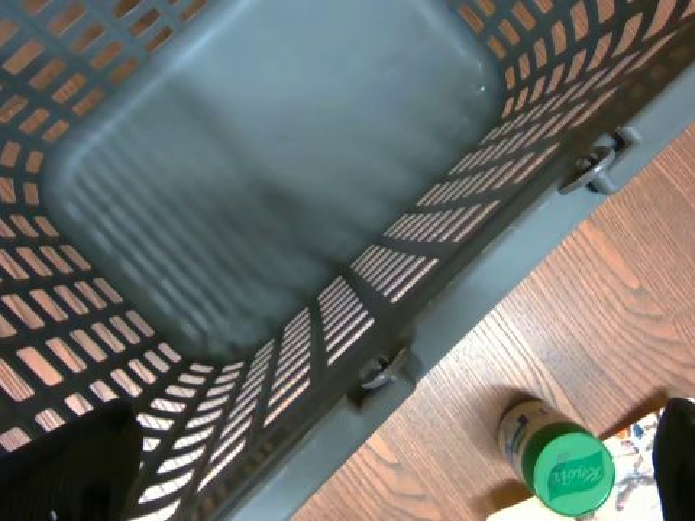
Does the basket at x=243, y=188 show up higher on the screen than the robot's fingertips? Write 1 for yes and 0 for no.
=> 1
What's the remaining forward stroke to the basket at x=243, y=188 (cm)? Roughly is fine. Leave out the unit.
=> 31
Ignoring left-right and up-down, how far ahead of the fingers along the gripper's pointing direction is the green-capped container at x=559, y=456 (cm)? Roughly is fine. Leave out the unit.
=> 18
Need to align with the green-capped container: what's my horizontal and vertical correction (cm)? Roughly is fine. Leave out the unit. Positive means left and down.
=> [-14, 22]
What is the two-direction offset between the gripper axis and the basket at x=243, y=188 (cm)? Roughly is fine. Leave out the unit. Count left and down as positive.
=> [11, 5]
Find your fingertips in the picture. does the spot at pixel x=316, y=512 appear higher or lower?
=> lower
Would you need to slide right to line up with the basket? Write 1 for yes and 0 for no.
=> 0
